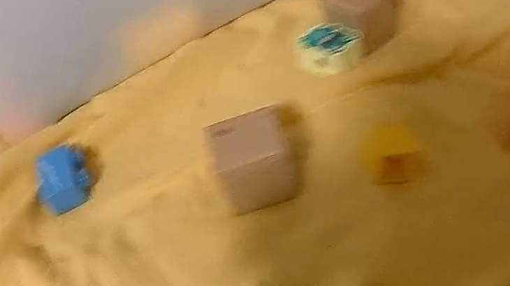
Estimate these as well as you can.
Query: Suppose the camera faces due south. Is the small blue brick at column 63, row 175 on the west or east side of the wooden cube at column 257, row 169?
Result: east
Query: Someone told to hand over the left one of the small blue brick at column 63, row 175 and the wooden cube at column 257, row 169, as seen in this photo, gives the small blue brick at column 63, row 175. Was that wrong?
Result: no
